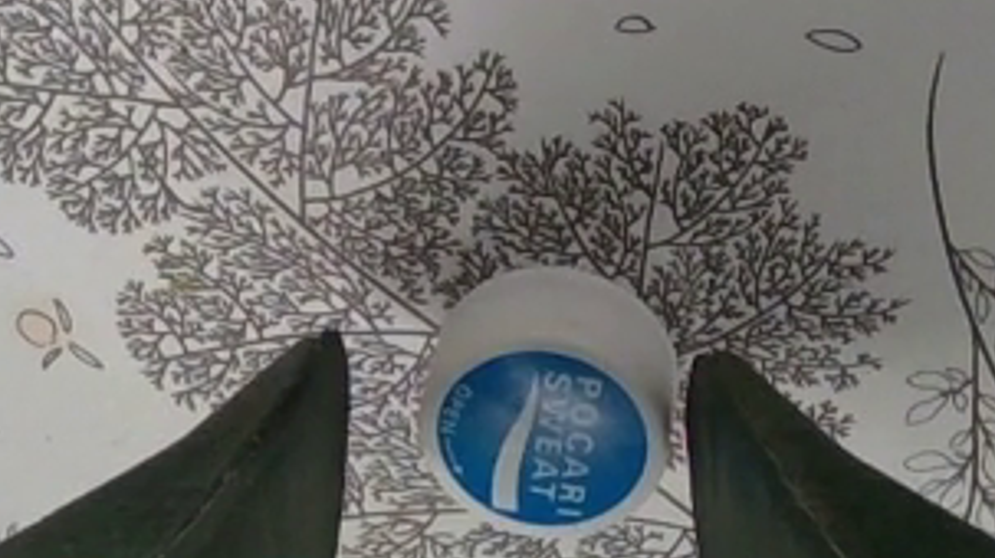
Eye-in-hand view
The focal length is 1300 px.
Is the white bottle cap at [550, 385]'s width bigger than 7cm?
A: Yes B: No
B
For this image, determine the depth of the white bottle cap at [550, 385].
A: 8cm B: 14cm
B
